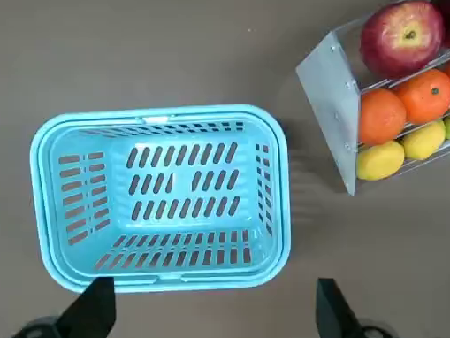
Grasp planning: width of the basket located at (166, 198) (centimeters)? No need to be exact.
The basket located at (166, 198): about 32 cm.

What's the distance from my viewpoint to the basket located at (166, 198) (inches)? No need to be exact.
24 in from the camera.

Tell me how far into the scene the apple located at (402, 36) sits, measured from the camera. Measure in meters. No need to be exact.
The apple located at (402, 36) sits about 0.34 m away.

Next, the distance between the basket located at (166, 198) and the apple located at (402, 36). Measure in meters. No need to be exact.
0.44 m or so.

